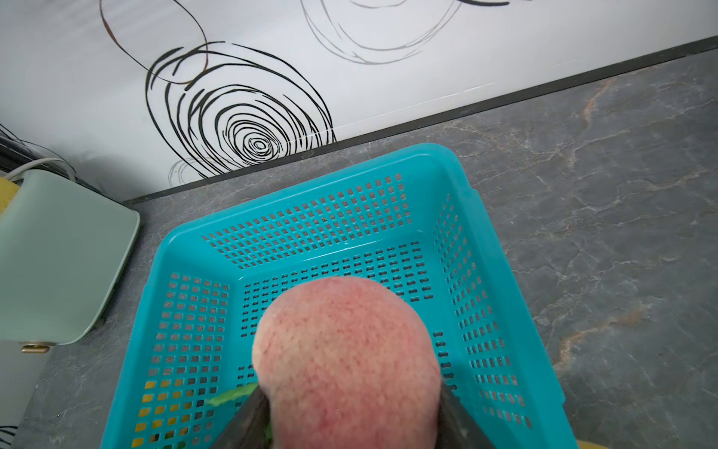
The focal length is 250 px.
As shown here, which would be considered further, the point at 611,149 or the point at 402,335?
the point at 611,149

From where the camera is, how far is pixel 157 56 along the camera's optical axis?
351mm

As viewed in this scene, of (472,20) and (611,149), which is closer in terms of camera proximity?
(611,149)

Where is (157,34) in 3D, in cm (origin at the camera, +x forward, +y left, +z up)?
(33.0, 25.6, 23.2)

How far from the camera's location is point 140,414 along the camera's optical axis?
0.235 metres

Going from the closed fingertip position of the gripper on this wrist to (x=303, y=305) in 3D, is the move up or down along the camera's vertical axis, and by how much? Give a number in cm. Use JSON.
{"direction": "up", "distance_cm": 2.5}

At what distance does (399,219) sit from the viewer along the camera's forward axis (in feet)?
0.995

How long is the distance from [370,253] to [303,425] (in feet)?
0.853

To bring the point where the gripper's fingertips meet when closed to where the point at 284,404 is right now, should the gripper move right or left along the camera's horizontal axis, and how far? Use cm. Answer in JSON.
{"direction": "left", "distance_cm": 2.0}

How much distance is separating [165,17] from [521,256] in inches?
19.72

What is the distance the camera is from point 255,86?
0.388m

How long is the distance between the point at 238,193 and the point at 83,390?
1.187ft

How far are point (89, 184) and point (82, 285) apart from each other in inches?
11.02

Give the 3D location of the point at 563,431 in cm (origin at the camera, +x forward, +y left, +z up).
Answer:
(13.4, -11.3, -10.4)

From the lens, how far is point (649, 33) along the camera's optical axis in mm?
323

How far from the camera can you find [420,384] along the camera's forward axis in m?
0.075

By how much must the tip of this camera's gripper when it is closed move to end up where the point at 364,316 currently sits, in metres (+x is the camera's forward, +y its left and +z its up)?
(-0.014, -0.004, 0.023)

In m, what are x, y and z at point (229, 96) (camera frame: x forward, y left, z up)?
(0.400, 0.195, 0.189)

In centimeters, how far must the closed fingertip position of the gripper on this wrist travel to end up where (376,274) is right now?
21.7

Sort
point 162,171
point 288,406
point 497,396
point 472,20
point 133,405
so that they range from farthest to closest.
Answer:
point 162,171, point 472,20, point 133,405, point 497,396, point 288,406

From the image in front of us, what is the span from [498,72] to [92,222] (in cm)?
68.1

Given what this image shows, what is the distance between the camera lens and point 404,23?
1.045 feet

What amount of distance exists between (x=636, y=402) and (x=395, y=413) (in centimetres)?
26.7

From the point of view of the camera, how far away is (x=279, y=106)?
41.4cm

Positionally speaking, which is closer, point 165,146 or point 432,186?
point 432,186

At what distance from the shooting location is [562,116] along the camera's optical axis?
32.2 cm

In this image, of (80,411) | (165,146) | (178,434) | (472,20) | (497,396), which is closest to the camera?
(497,396)
